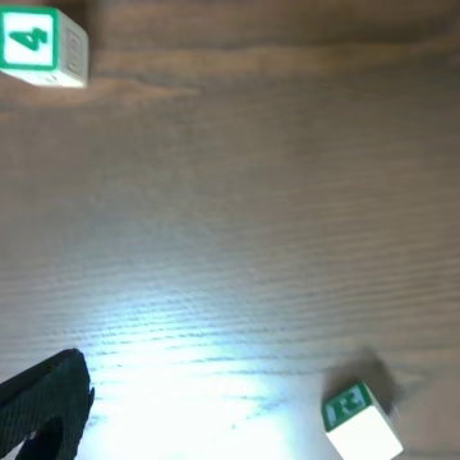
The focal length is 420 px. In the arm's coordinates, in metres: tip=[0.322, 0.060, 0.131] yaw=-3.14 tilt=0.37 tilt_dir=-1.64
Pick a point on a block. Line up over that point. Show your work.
Block: pixel (41, 42)
Where the gripper would land: (278, 274)
Gap right in the image ≈ -0.111 m
Gap up in the image ≈ 0.115 m
Image right, in the arm's axes = (cos(yaw), sin(yaw)) = (cos(-3.14), sin(-3.14)) = (-1.000, -0.002)
Image up, in the arm's axes = (-sin(yaw), cos(yaw)) = (0.002, -1.000)
Move = gap right × image right + gap up × image up = -0.111 × (-1.000, -0.002) + 0.115 × (0.002, -1.000) = (0.111, -0.115) m
New position = tip + move = (0.322, 0.060) + (0.111, -0.115) = (0.433, -0.055) m
Distance to move = √(0.111² + (-0.115)²) = 0.160 m
Lined up to begin with (within 0.02 m)? 0.160 ≥ 0.02, so no
